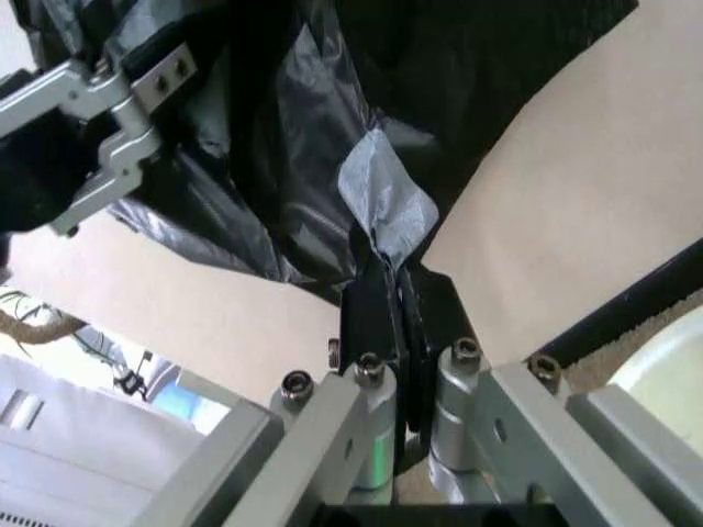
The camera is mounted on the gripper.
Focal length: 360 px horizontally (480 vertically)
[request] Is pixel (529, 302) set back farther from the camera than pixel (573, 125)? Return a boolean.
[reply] True
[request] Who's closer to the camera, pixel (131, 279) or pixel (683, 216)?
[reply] Pixel (683, 216)
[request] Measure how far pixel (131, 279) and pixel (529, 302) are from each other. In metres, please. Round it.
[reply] 0.58 m
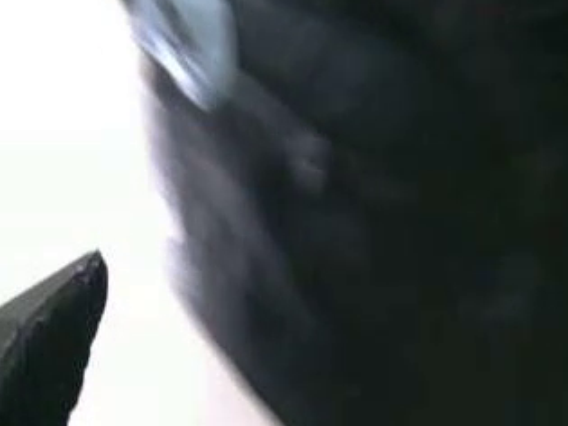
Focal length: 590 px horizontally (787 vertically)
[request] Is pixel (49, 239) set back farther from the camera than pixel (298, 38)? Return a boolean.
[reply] True
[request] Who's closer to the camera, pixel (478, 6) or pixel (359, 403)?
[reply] Pixel (478, 6)
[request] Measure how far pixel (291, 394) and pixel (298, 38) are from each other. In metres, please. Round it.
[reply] 0.20 m
